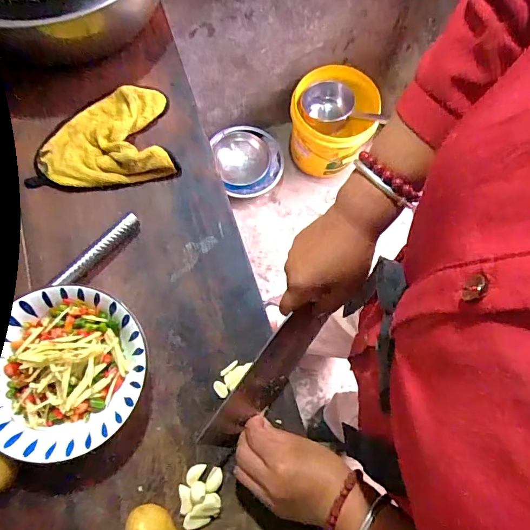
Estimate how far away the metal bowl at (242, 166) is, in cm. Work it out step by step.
Endpoints: (214, 159), (283, 159)
Actual size ≈ 23.2 cm
Size in the image = 283 − 214 = 69 px
Focal length ≈ 410 px
Distance from the camera = focal length × actual size / size in the image = 410 × 23.2 / 69 = 137.9 cm
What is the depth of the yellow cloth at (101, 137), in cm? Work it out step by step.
Endpoints: (24, 183), (175, 161)
Actual size ≈ 20.7 cm
Size in the image = √((175 − 24)² + (183 − 161)²) = 153 px
Distance from the camera = focal length × actual size / size in the image = 410 × 20.7 / 153 = 55.5 cm
